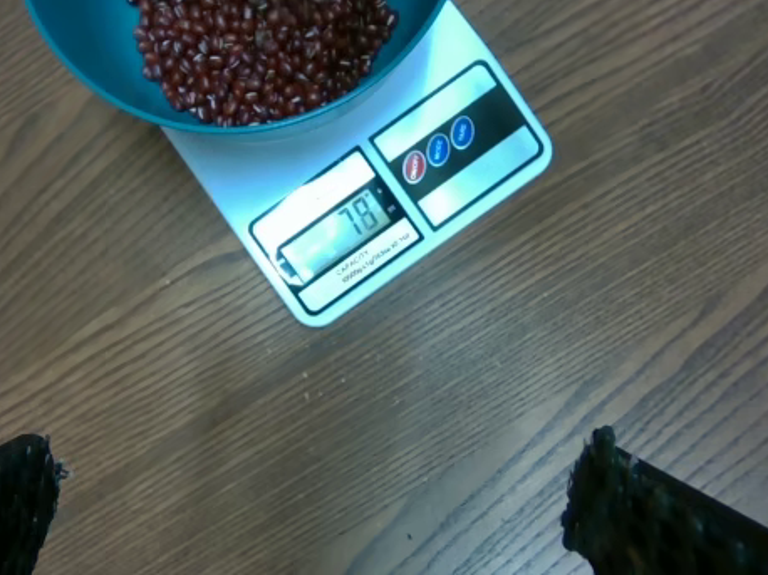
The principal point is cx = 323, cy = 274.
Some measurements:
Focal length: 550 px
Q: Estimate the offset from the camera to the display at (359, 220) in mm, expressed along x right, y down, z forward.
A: 18, -27, 267
